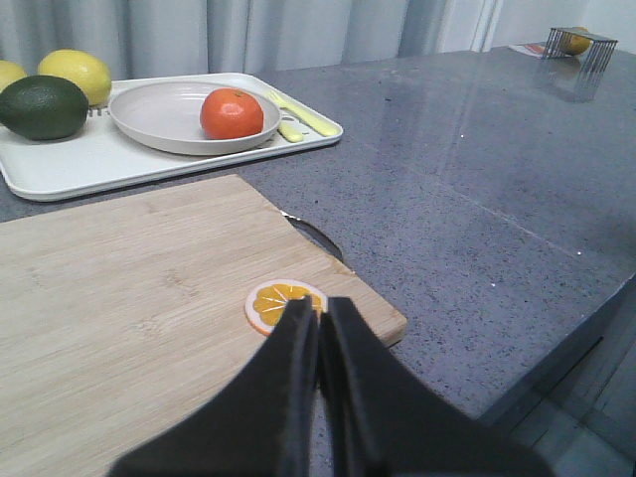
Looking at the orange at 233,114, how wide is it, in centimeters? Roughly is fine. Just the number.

7

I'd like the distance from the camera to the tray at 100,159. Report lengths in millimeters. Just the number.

500

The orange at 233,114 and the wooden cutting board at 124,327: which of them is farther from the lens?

orange

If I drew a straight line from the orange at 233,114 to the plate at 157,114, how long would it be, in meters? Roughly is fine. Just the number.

0.15

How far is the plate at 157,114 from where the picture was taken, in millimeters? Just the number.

620

